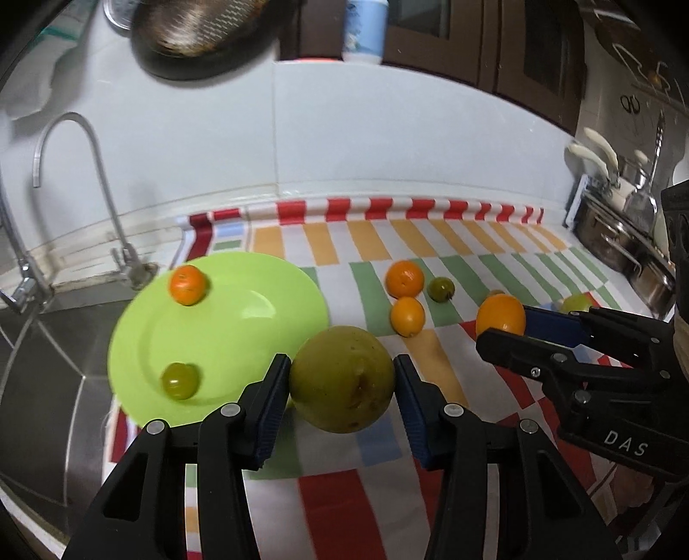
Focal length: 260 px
After rotating the picture a whole turn, is the small green fruit located at 178,381 on the left or right of the large yellow-green fruit located at 342,378?
a. right
b. left
b
Cutting a strip off one side of this photo to lose the small green fruit located at 178,381 but keep the large yellow-green fruit located at 342,378, which side should I cut, right or left?
a. left
b. right
a
